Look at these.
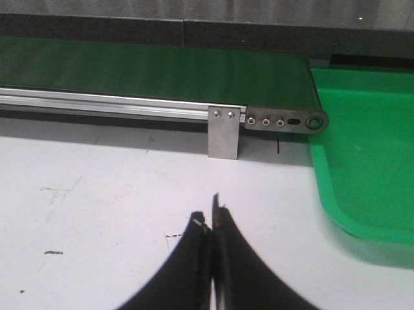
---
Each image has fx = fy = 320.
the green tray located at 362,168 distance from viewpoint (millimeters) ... 352
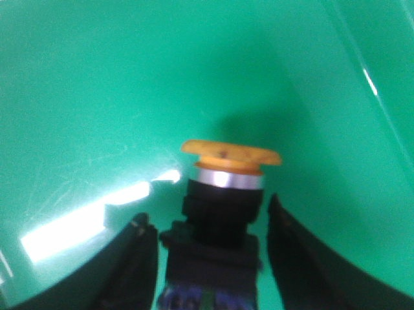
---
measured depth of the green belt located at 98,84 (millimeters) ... 153
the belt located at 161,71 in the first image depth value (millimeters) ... 388
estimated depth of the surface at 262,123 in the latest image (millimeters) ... 155
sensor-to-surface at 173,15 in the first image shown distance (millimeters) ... 501
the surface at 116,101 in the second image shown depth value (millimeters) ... 154
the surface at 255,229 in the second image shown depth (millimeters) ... 154
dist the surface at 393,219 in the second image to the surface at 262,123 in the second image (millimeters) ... 80
